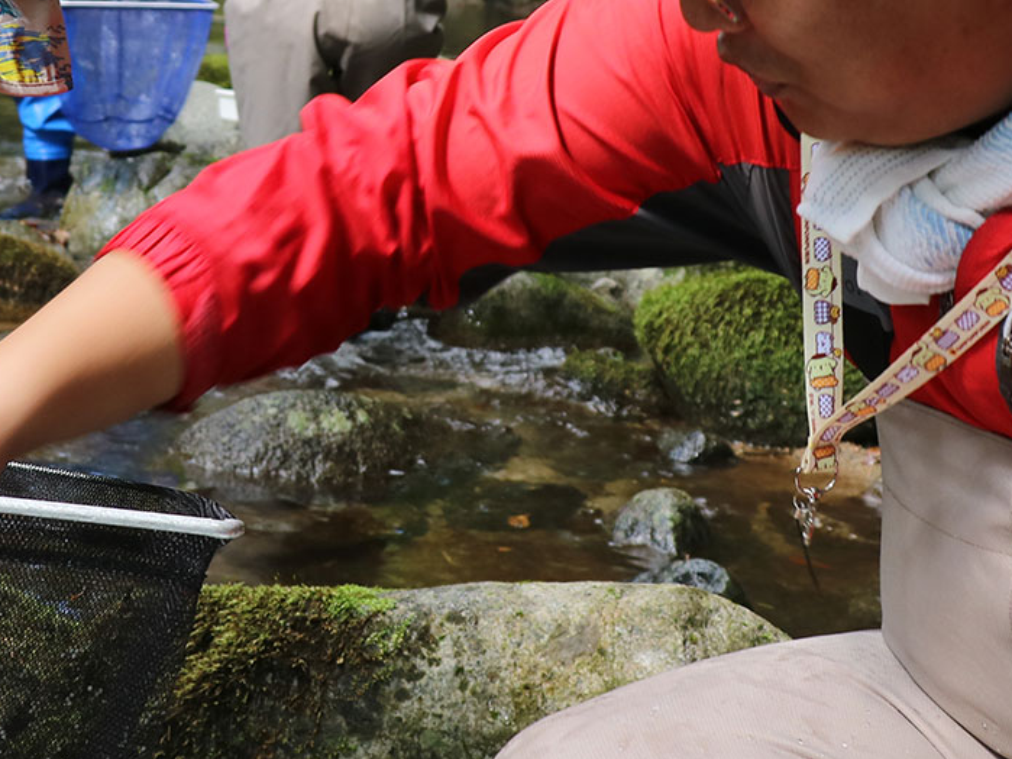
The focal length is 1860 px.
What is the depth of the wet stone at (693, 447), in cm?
654.7
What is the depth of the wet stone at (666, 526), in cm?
558.6
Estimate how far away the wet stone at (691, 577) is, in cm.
525.0
